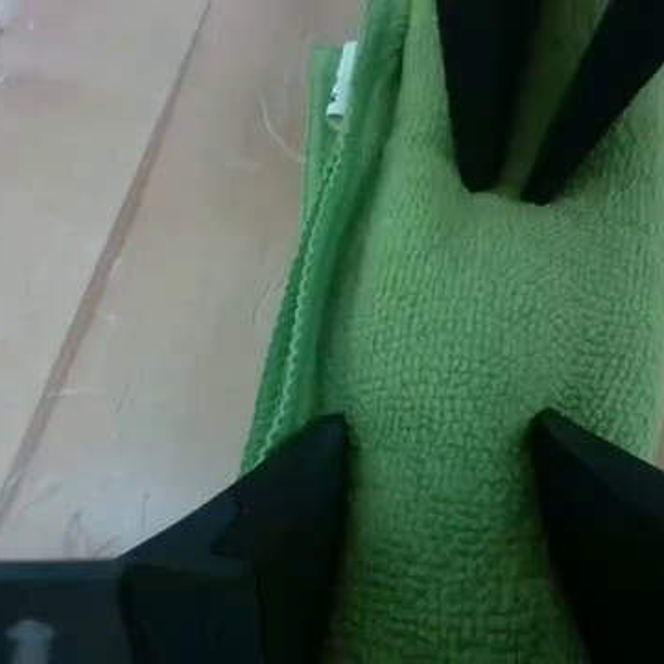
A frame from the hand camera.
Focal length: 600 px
> What is the separation between the fingertips and the green towel located at (x=493, y=314) (inches)?
1.0 inches
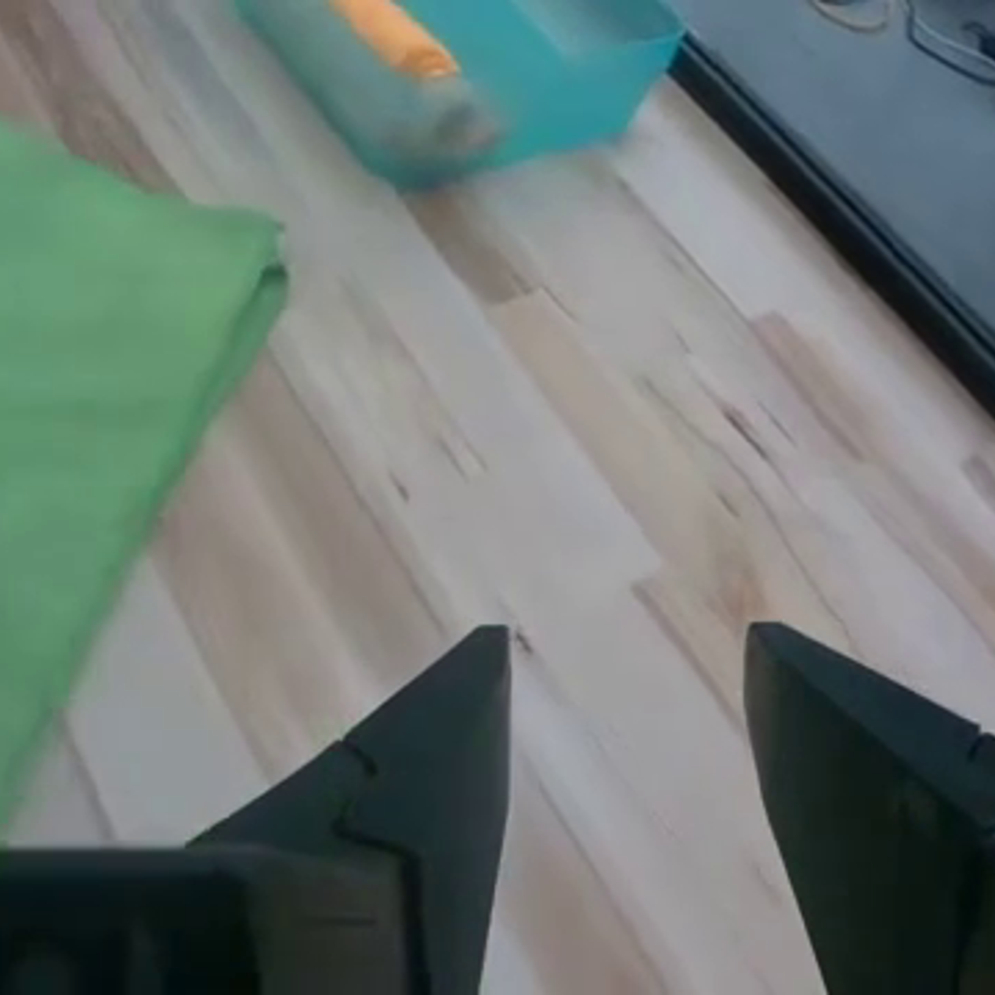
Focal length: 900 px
> What is the separation between the fingertips and the basket located at (x=567, y=100) (inches)?
17.1 inches
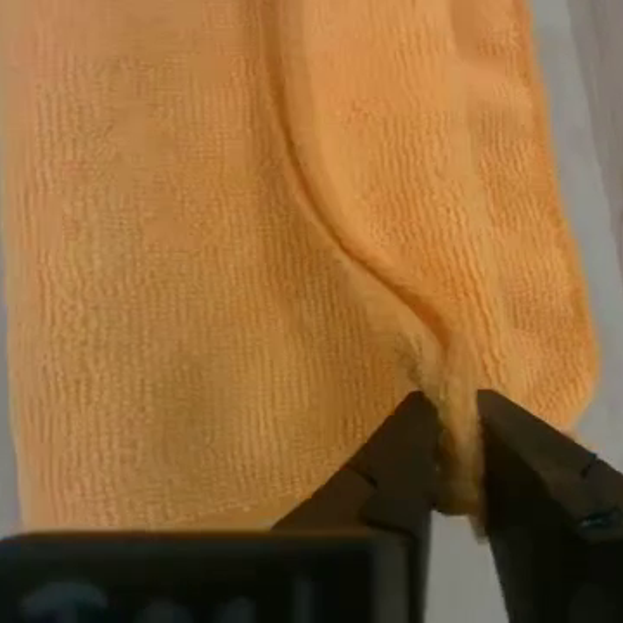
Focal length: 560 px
> What is the separation between the fingertips and the orange towel located at (x=276, y=260) (inches)?
2.2 inches
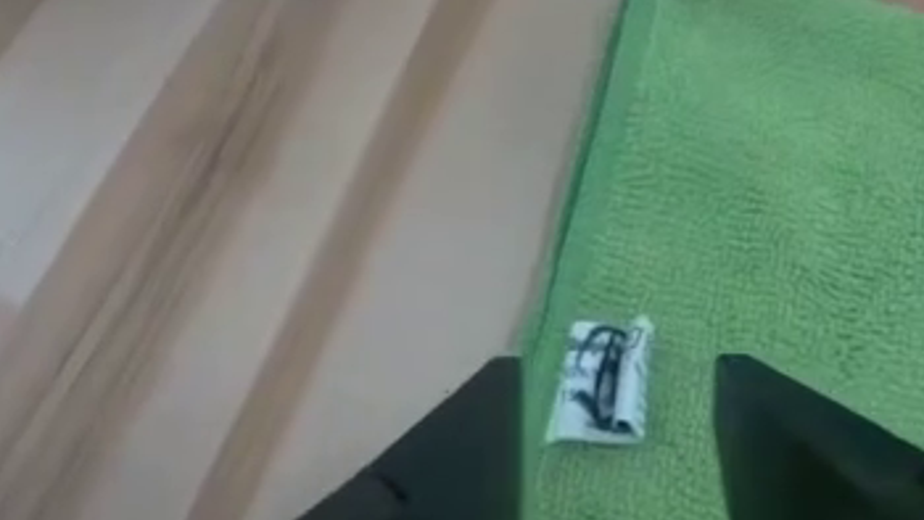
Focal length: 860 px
> What is the separation between the fingertips and the white label located at (x=603, y=386) (inches)?
2.0 inches
